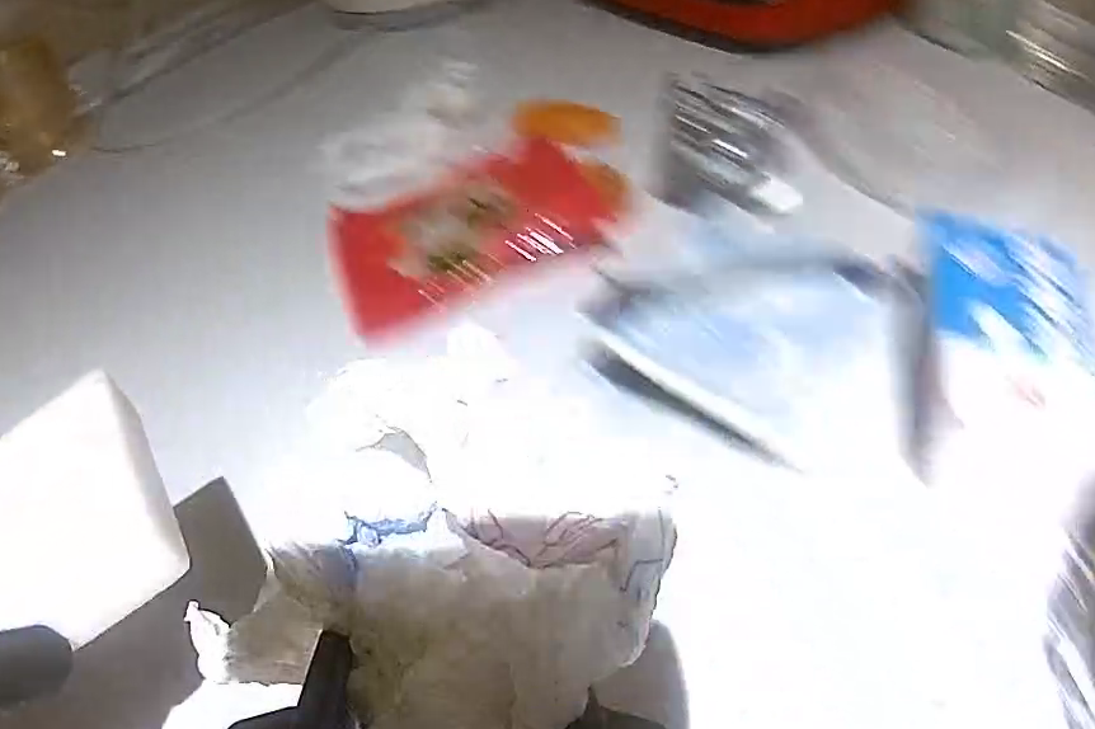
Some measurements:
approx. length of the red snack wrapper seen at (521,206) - 0.130 meters
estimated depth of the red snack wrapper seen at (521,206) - 0.328 meters
